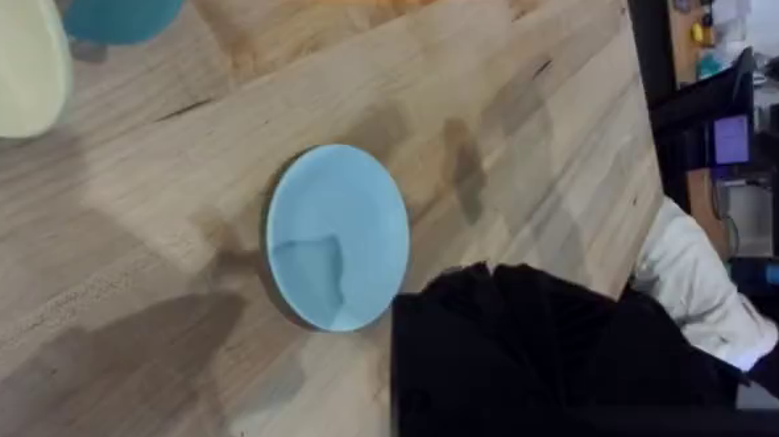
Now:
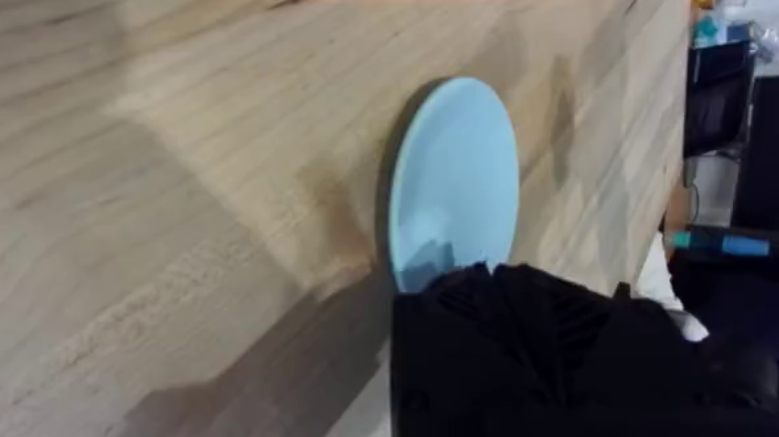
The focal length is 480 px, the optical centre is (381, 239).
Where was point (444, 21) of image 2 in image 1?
[314, 108]
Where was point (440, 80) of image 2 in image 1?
[309, 149]
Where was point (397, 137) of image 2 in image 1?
[276, 190]
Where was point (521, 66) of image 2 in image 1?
[405, 130]
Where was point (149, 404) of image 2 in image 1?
[81, 359]
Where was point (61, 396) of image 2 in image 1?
[23, 347]
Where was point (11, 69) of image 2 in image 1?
out of view
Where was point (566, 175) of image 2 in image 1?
[480, 211]
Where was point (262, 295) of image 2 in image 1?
[164, 296]
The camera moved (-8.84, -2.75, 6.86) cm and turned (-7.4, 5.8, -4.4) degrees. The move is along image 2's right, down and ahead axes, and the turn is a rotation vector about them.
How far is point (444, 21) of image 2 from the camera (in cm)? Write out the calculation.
Same point in image 1: (314, 108)
Lens distortion: small
With the camera's turn undone = (314, 108) rotated by (7.4, -5.8, 4.4) degrees = (273, 28)
Parallax in x = 273 - 444 = -171 px
Pixels from centre = 273 - 381 = -108 px
Depth = (focal length * move right - pixels from centre * move ahead) / parallax = (480 * (-8.84) - (-108) * 6.86) / (-171) = (-4243.2 - (-740.88)) / (-171) = -3502.32 / (-171) = 20.5 cm
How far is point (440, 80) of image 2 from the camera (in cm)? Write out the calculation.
Same point in image 1: (309, 149)
Lens distortion: small
With the camera's turn undone = (309, 149) rotated by (7.4, -5.8, 4.4) degrees = (265, 73)
Parallax in x = 265 - 440 = -175 px
Pixels from centre = 265 - 381 = -116 px
Depth = (focal length * move right - pixels from centre * move ahead) / parallax = (480 * (-8.84) - (-116) * 6.86) / (-175) = (-4243.2 - (-795.76)) / (-175) = -3447.44 / (-175) = 19.7 cm
